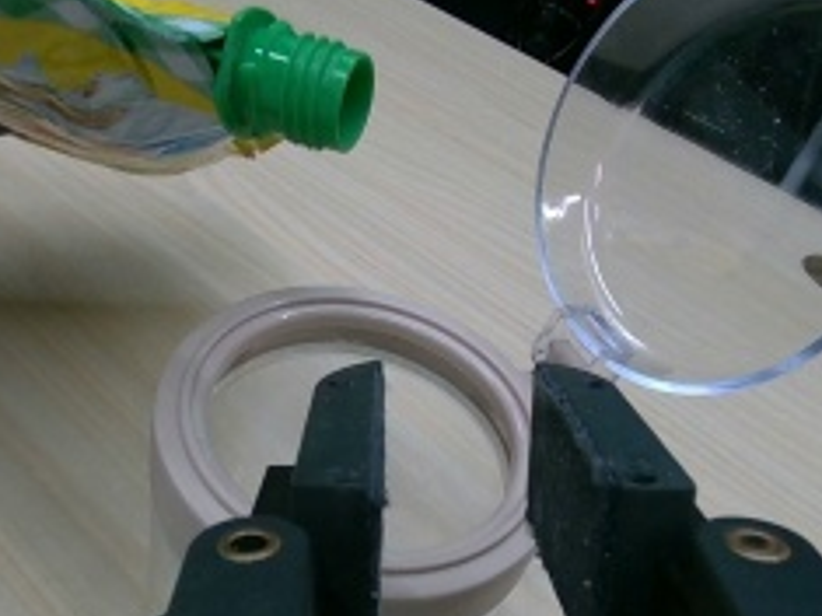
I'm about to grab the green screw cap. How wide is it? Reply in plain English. Something like 1.5 centimeters.
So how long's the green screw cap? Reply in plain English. Around 2.4 centimeters, longest side.
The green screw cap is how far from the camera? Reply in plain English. I'd say 11.5 centimeters.
